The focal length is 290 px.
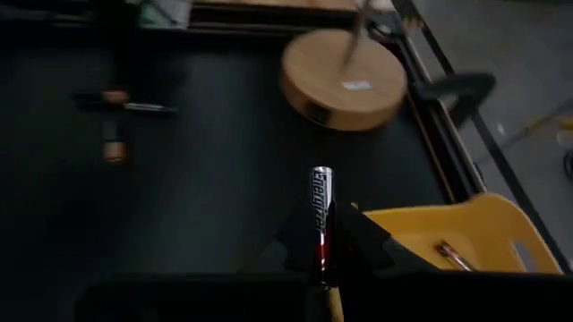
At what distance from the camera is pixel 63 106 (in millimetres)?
299

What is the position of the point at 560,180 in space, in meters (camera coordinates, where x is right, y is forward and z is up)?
(1.297, 1.387, -0.084)

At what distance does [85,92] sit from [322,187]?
12.61 inches

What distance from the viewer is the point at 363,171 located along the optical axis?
29.1 cm

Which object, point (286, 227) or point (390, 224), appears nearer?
point (286, 227)

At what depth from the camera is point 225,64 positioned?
357mm

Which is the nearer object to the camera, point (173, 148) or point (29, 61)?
point (173, 148)

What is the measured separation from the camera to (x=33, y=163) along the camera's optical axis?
261mm

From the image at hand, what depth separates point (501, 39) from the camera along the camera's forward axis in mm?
2017

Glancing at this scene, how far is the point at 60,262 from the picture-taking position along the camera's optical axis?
21.9 centimetres

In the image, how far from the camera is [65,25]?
346 millimetres

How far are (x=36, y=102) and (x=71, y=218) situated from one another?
0.15 meters

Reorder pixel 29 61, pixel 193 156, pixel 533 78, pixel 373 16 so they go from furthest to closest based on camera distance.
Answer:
pixel 533 78 → pixel 373 16 → pixel 29 61 → pixel 193 156

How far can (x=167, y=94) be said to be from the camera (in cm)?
32.2

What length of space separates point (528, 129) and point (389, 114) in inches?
67.61

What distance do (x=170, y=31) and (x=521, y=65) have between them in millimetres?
2285

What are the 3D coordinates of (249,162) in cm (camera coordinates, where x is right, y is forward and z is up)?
(-3.9, 28.4, 0.0)

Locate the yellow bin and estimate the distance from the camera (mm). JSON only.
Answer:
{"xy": [466, 234], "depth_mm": 248}
